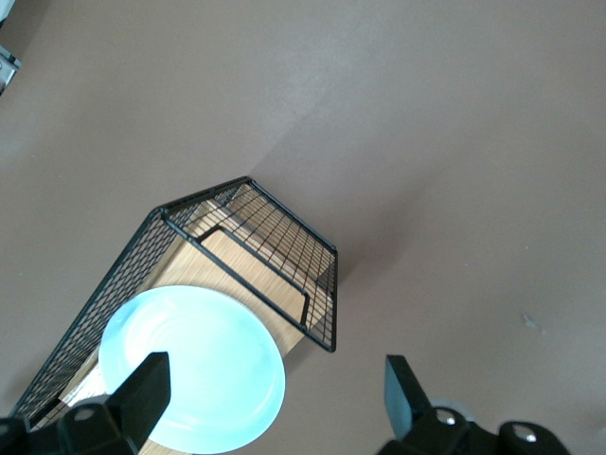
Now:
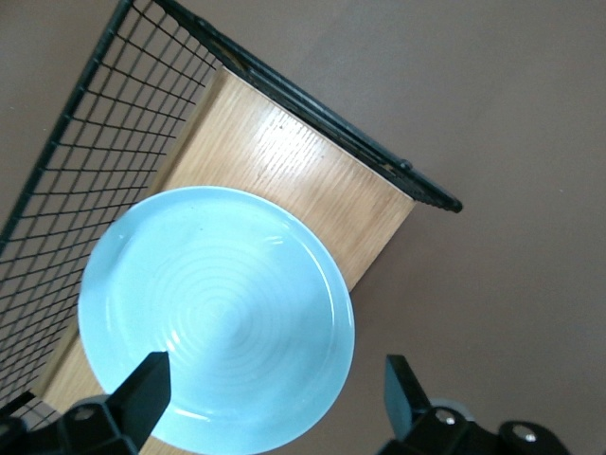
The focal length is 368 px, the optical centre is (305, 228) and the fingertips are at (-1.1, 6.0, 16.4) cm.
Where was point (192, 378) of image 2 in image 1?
[179, 400]
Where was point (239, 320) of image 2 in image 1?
[211, 365]
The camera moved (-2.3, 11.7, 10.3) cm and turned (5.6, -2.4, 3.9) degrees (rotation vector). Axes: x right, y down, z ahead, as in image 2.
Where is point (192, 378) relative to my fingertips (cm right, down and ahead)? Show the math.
Same point in image 1: (179, 400)
Lens distortion: small
Without the rotation = (179, 400) rotated by (-5.6, 2.4, -3.9) degrees = (203, 452)
Disparity in y = 452 - 378 = 74 px
Pixels from centre = 452 - 228 = 224 px
Depth = (focal length · move down - pixels from centre · move ahead) / disparity = (368 · 11.7 - 224 · 10.3) / 74 = (4305.6 - 2307.2) / 74 = 1998.4 / 74 = 27.0 cm
Right of the camera = (x - centre x) · depth / focal length = (192 - 305) · 27.0 / 368 = -8.3 cm
Down from the camera = (y - centre y) · depth / focal length = (378 - 228) · 27.0 / 368 = 11.0 cm
From the fingertips = (right, down, depth) - fingertips = (-8.3, 11.0, 27.0) - (-1.1, 6.0, 16.4) = (-7.2, 5.0, 10.6) cm
Between the fingers? no
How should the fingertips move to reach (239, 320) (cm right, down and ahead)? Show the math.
Same point in image 1: (211, 365)
Lens distortion: small
Without the rotation = (211, 365) rotated by (-5.6, 2.4, -3.9) degrees = (235, 412)
Disparity in y = 412 - 320 = 92 px
Pixels from centre = 412 - 228 = 184 px
Depth = (focal length · move down - pixels from centre · move ahead) / disparity = (368 · 11.7 - 184 · 10.3) / 92 = (4305.6 - 1895.2) / 92 = 2410.4 / 92 = 26.2 cm
Right of the camera = (x - centre x) · depth / focal length = (239 - 305) · 26.2 / 368 = -4.7 cm
Down from the camera = (y - centre y) · depth / focal length = (320 - 228) · 26.2 / 368 = 6.5 cm
From the fingertips = (right, down, depth) - fingertips = (-4.7, 6.5, 26.2) - (-1.1, 6.0, 16.4) = (-3.6, 0.5, 9.8) cm
Between the fingers? no
